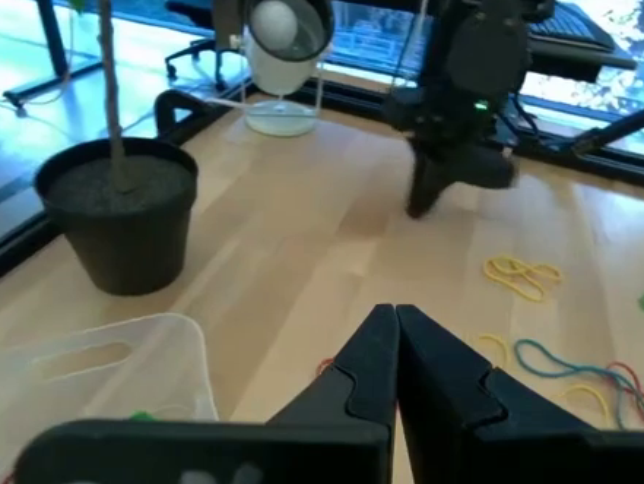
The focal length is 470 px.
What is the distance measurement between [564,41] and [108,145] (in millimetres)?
974

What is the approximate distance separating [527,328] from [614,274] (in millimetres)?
156

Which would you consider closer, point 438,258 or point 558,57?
point 438,258

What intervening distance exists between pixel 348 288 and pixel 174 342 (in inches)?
6.63

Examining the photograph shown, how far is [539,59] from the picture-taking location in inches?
39.98

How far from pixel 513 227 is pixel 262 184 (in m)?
0.302

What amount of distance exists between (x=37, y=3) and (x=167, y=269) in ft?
9.769

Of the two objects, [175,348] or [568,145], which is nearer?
[175,348]

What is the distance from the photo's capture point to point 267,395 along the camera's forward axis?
344 mm

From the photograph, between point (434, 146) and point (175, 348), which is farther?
point (434, 146)

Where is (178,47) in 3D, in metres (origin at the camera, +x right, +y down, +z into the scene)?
(-1.046, -1.422, 3.490)

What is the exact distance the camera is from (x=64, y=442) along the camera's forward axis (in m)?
0.036

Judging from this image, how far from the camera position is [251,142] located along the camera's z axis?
0.650 metres

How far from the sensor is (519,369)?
1.260ft

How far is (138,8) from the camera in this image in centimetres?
364.1

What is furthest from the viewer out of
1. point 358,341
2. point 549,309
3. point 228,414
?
point 549,309

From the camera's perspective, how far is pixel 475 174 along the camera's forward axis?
0.450 meters

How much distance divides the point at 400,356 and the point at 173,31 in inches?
159.86

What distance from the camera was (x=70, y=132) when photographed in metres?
2.501

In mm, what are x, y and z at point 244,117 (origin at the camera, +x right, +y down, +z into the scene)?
(-115, -185, 708)

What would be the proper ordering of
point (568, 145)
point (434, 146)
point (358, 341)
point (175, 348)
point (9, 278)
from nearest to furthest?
point (358, 341)
point (175, 348)
point (9, 278)
point (434, 146)
point (568, 145)

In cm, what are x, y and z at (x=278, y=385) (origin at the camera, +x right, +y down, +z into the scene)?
(-3.2, 10.6, 35.2)

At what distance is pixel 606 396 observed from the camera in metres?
0.369
